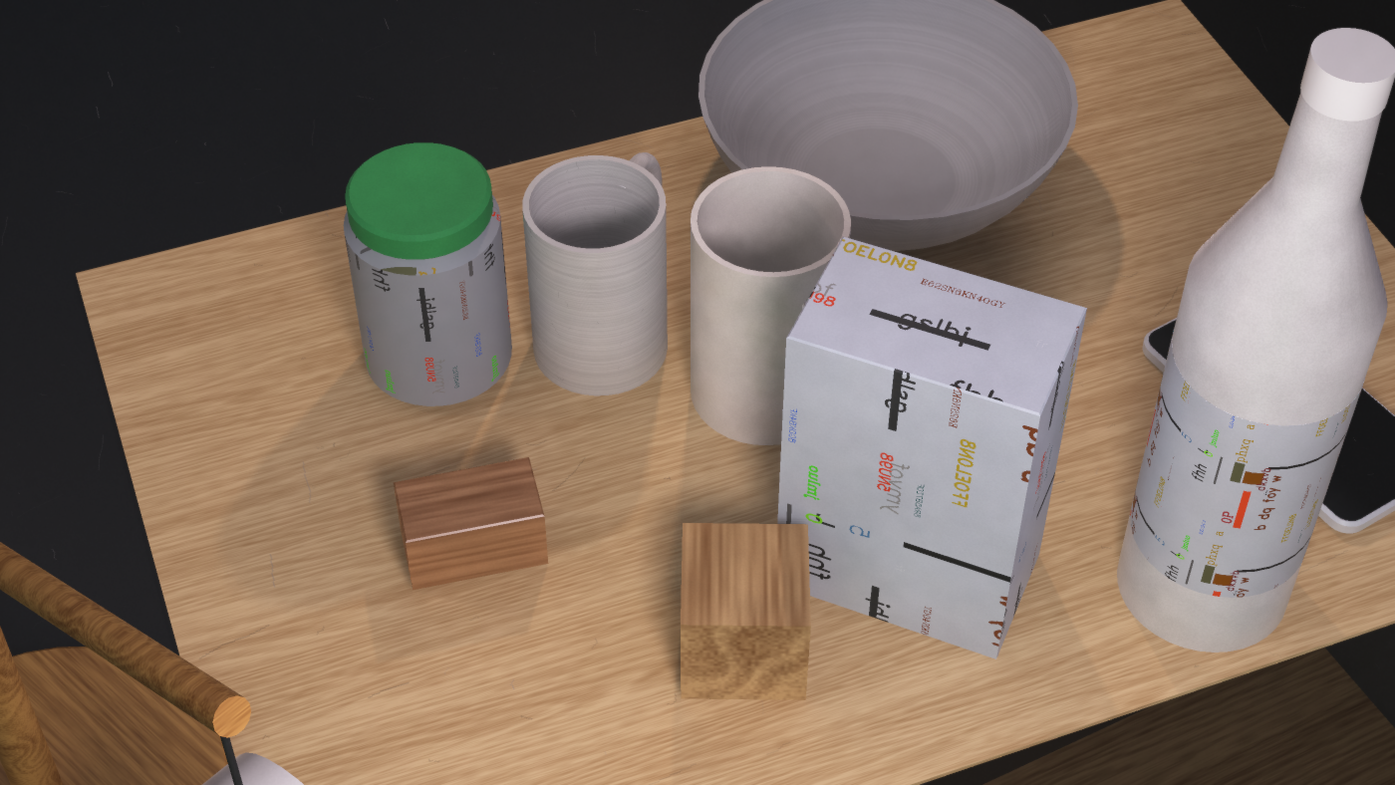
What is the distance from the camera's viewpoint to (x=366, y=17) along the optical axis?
1.247 metres

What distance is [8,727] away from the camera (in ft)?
2.713

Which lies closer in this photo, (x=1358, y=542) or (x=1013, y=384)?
(x=1013, y=384)

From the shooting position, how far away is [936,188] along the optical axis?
1.141 meters

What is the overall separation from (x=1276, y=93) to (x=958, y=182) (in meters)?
0.202

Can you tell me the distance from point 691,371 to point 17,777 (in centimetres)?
36.0

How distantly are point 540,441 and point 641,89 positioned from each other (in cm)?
26.5

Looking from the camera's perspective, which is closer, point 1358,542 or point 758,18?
point 1358,542

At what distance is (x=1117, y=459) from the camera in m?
1.020

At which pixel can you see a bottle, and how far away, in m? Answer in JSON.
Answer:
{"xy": [1263, 373], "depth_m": 0.816}

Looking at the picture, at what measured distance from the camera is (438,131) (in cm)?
118.0

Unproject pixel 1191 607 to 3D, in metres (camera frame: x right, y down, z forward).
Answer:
(0.211, 0.092, 0.927)

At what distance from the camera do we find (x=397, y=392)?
1033 millimetres

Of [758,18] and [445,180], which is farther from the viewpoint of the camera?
[758,18]

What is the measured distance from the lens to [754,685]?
3.022 ft

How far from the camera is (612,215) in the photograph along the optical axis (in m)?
1.044

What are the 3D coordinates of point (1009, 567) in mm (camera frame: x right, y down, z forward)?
(129, 72, 895)

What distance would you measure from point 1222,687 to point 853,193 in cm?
75.7

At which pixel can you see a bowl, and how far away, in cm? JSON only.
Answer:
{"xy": [894, 109], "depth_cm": 117.9}
